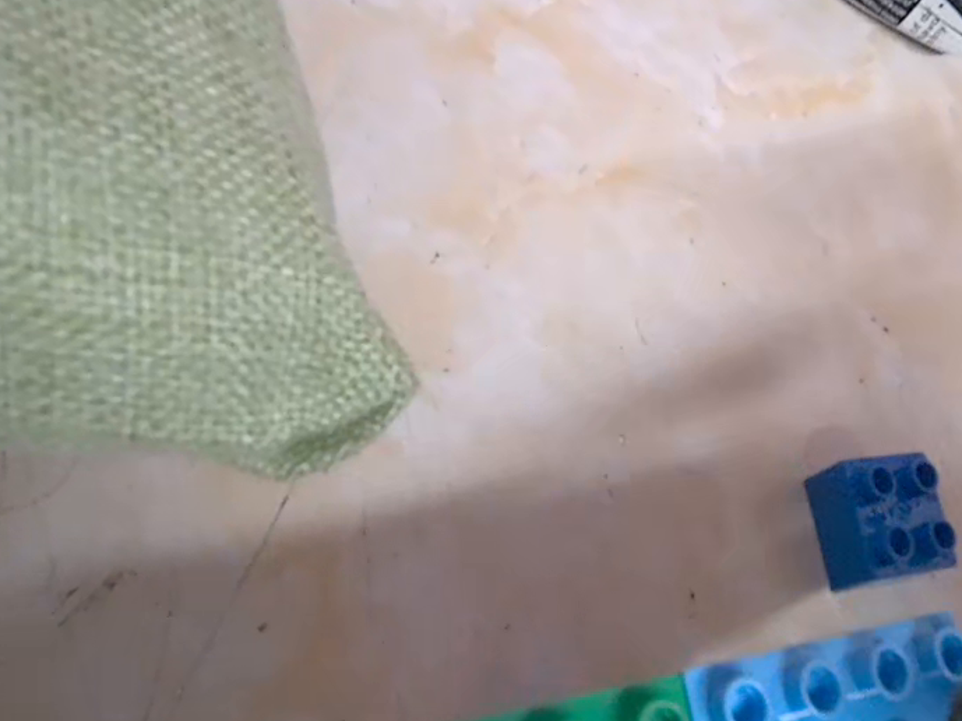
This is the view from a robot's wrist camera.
Query: Which image direction, right or left, takes a centred tool away from the blue brick located at (887, 534)?
Result: Left
Query: To put the blue brick located at (887, 534) dead centre, is aiming the camera a bit more to the right the correct fix?
Result: Yes
